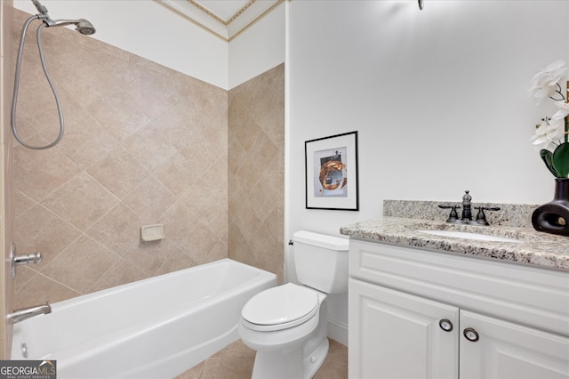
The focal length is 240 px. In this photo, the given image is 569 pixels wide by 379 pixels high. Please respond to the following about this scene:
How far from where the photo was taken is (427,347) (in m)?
0.86

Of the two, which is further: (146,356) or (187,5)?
(187,5)

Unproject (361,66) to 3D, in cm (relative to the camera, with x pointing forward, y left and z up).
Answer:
(157, -50, 80)

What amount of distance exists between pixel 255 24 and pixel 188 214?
1.82m

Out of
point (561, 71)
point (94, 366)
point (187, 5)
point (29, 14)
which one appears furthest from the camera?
point (187, 5)

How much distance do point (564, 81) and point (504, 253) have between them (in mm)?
837

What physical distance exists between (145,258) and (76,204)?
0.61 m

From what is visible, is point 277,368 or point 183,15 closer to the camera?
point 277,368

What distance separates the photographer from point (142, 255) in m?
1.91

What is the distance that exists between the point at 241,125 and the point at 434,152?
1.64 meters

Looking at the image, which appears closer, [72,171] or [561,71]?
[561,71]

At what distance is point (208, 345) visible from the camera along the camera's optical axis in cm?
154

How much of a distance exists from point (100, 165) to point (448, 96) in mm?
2194

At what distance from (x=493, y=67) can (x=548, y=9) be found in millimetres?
252

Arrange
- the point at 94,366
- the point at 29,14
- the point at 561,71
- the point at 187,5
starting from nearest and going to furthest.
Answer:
the point at 561,71
the point at 94,366
the point at 29,14
the point at 187,5

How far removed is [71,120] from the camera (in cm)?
158

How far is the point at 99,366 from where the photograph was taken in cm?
111

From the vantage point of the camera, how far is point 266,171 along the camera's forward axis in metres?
2.13

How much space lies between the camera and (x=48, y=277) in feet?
4.95

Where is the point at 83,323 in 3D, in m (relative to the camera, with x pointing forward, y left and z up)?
(1.52, 1.25, -0.83)

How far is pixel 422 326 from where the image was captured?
2.83 feet

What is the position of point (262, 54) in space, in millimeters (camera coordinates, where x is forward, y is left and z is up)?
(2164, 194, 1198)

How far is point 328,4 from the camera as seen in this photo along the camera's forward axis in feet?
5.71
